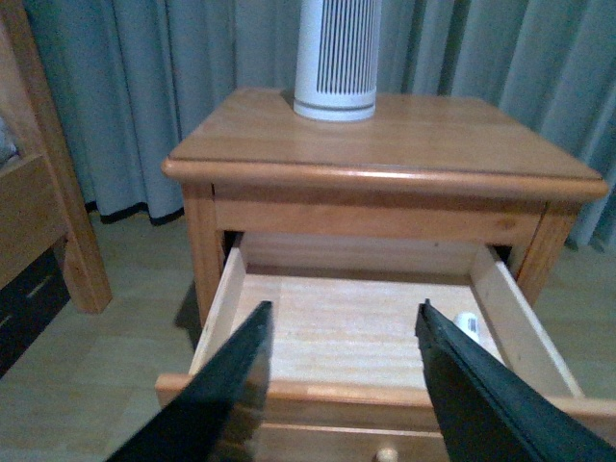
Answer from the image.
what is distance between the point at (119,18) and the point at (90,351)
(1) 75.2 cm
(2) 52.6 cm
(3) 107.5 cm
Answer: 1
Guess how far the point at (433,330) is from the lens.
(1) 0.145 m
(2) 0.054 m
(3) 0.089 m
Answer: 3
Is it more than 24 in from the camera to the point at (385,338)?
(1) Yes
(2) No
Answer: 2
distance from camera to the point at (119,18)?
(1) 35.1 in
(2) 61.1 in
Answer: 1
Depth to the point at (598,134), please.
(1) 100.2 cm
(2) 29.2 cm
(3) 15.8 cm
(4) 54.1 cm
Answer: 1
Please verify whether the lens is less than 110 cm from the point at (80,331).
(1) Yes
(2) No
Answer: 1
